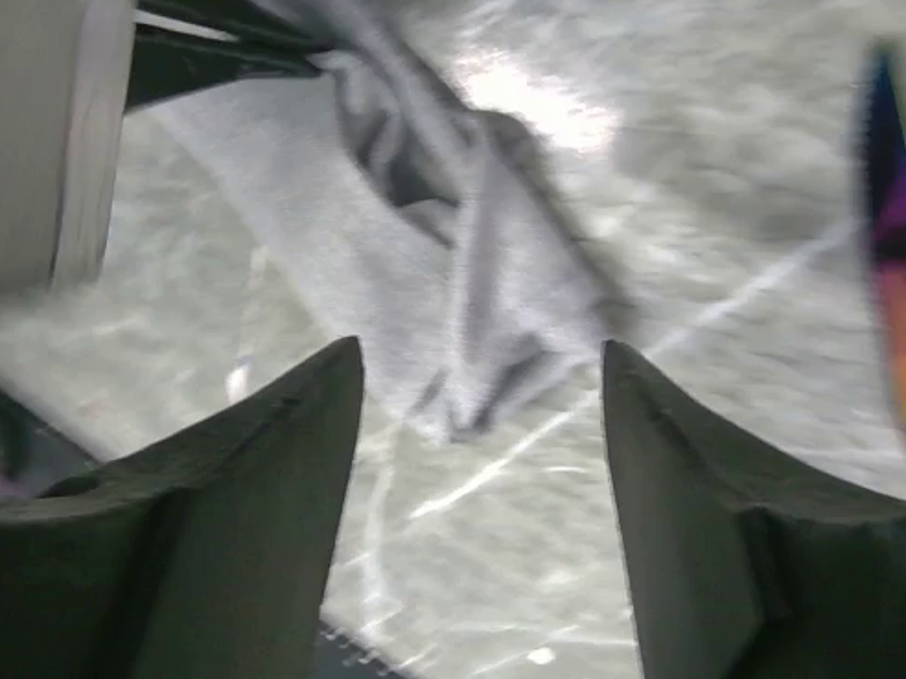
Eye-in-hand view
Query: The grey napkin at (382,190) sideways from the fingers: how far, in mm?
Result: Best guess: 36 millimetres to the left.
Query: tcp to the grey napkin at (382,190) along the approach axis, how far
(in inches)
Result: Approximately 3.7 inches.
